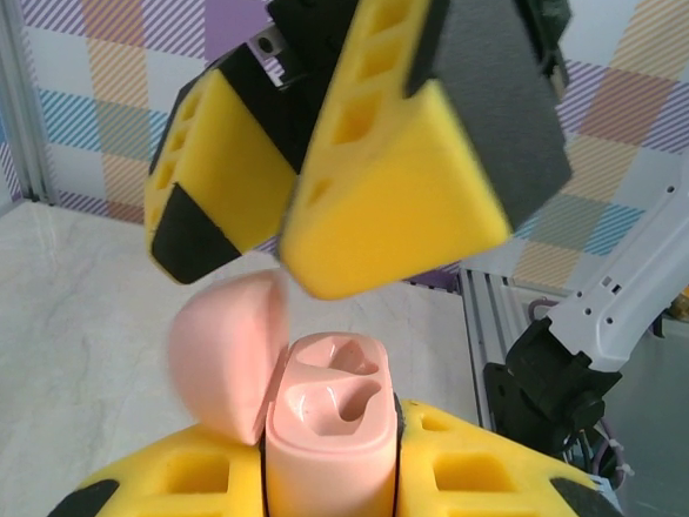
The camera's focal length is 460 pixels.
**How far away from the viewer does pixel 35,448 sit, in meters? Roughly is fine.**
0.41 meters.

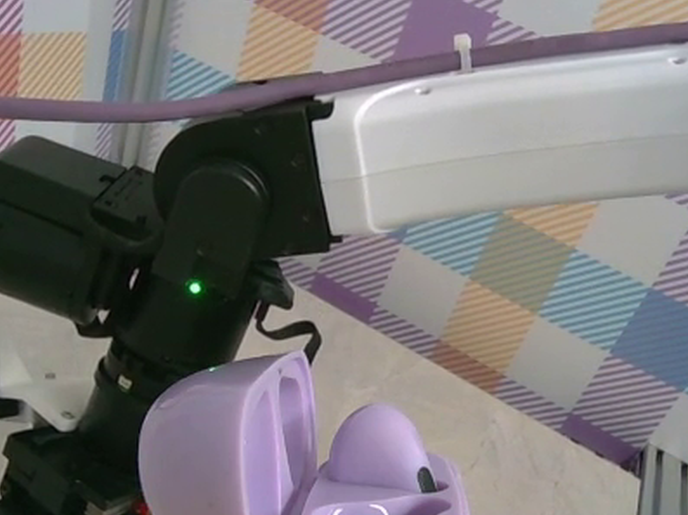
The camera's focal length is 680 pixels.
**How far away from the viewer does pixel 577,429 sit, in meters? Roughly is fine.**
0.77 meters.

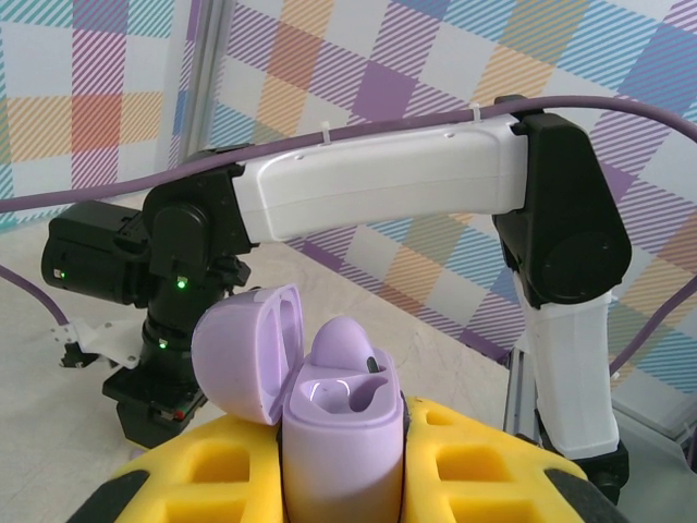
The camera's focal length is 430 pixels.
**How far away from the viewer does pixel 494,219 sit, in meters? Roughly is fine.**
0.33 meters.

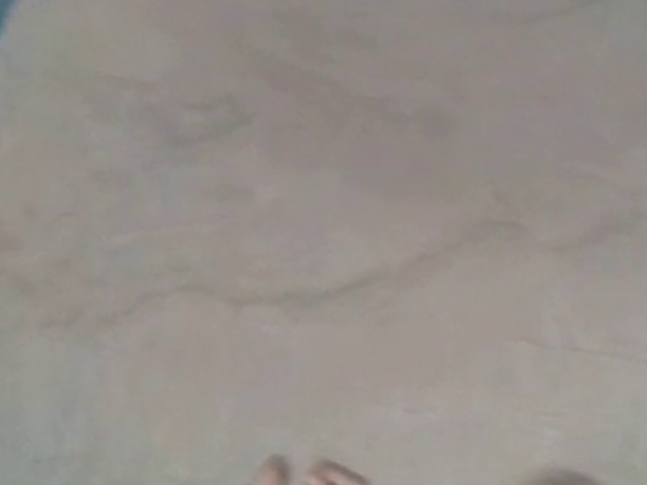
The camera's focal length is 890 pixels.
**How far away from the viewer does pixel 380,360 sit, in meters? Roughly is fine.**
0.45 meters.

